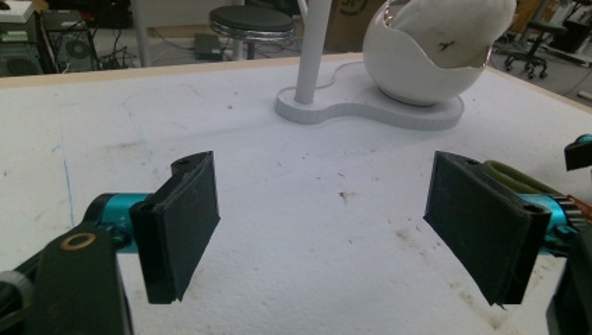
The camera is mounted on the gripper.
nearest pick (the upright post @ (312, 48), pixel (496, 83)) - the upright post @ (312, 48)
3D distance between the round white bowl @ (411, 63) and pixel (293, 67) - 0.18 m
true distance the upright post @ (312, 48) to pixel (124, 162) - 0.19 m
depth at the round white bowl @ (411, 63) - 0.31 m
farther from camera (pixel (314, 70) vs pixel (539, 318)) - pixel (314, 70)
